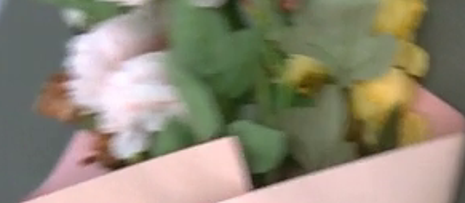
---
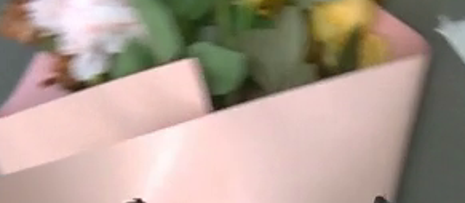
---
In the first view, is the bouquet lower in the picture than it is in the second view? Yes.
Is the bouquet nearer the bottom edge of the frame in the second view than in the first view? No.
